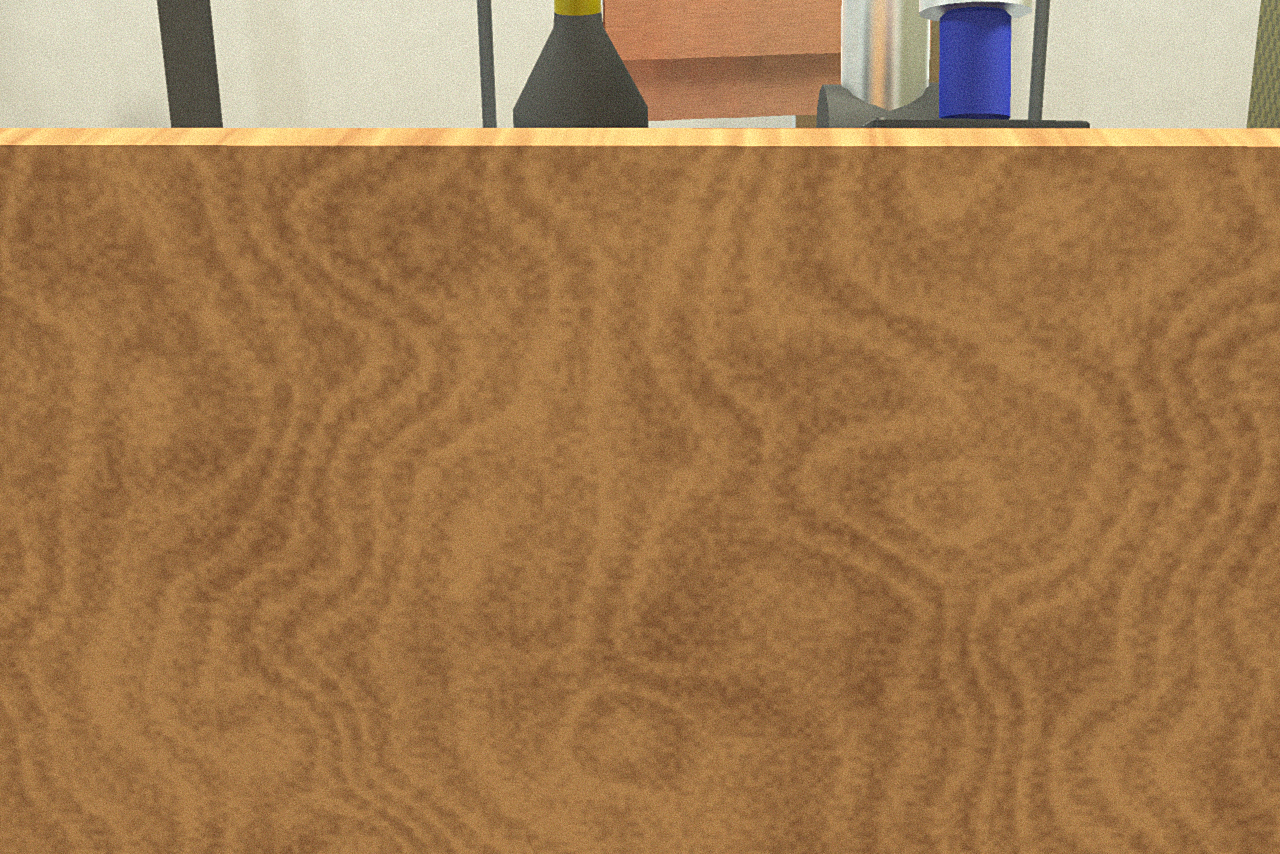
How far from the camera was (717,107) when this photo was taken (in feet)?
5.400

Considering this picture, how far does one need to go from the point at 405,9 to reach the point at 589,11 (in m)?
3.033

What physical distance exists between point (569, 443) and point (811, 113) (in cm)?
117.7

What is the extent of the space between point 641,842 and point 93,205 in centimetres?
25.5

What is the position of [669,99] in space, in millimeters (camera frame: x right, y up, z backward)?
(26, 292, -1637)

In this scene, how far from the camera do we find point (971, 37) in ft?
3.359

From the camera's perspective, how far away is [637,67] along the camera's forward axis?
1623mm

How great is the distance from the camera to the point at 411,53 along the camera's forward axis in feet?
13.497

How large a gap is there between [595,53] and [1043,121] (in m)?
0.293

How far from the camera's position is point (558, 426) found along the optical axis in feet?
1.727

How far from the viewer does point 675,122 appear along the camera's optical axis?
4210 millimetres

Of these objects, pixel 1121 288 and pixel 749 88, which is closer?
pixel 1121 288

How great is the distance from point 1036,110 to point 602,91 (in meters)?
0.634

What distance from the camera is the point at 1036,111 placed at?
5.445ft

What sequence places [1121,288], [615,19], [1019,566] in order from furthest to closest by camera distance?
[615,19], [1019,566], [1121,288]

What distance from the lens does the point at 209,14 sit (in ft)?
10.560

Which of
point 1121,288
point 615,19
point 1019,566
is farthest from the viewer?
point 615,19

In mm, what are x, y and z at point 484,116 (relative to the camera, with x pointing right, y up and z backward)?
(-136, 272, -1608)

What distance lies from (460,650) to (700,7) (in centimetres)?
112.1

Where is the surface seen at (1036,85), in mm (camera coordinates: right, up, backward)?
(356, 307, -1651)

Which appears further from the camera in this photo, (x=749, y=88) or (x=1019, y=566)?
(x=749, y=88)

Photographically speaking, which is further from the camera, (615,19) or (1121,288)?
(615,19)

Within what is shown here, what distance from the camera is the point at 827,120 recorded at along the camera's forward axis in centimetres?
132.4
